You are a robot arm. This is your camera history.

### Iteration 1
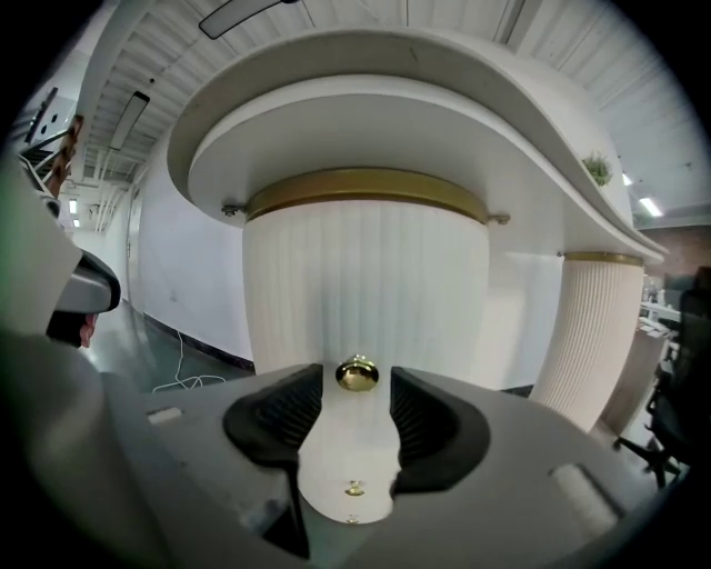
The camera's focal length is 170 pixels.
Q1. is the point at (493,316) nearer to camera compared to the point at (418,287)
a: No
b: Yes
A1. a

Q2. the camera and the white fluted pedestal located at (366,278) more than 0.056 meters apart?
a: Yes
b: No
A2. a

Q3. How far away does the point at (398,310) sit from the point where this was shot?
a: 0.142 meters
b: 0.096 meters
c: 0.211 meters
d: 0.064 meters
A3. b


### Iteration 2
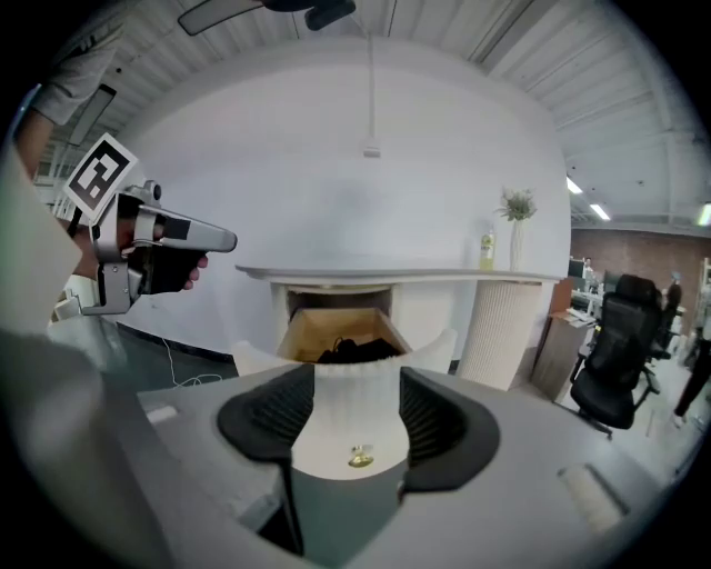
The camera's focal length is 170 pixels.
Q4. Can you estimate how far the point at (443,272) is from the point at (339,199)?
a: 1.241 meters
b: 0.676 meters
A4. b

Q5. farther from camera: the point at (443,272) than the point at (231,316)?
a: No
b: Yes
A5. a

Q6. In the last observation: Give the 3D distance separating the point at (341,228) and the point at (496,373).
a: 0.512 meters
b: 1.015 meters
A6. b

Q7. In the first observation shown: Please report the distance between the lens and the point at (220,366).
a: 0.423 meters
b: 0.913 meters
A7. b

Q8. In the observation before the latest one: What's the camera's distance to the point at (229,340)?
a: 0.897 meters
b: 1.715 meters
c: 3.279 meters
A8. a

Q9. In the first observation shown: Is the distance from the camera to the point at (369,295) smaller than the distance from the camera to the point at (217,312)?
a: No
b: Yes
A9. b

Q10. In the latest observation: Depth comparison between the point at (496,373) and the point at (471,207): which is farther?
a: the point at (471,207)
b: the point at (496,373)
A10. a

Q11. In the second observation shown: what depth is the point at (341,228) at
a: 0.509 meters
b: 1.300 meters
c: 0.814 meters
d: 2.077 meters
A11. c

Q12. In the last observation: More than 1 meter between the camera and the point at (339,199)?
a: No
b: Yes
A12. a

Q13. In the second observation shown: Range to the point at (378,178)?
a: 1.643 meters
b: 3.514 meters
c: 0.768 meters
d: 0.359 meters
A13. c

